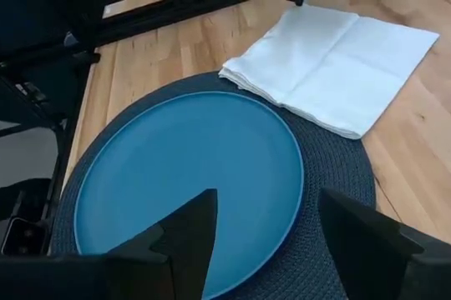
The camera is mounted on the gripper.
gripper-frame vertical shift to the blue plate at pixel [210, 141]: down: 55 mm
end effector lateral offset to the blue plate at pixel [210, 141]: left: 52 mm
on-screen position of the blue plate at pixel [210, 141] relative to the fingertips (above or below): above
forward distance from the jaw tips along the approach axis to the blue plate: 238 mm
